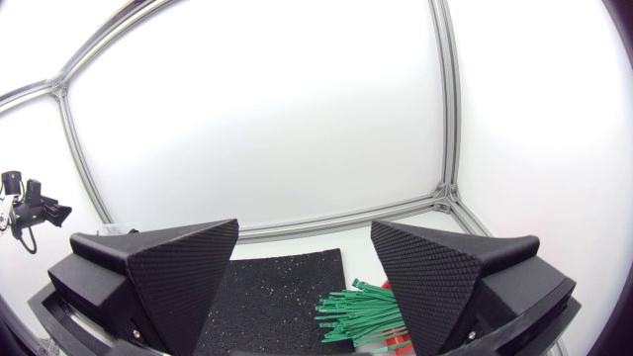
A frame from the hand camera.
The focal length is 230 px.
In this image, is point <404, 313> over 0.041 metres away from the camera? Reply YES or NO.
YES
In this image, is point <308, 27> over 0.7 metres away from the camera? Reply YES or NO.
NO
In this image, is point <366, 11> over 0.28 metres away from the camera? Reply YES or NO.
YES
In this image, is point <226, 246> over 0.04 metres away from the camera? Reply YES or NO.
YES
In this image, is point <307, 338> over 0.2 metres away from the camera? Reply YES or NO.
YES
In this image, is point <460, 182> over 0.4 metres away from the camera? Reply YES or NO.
YES
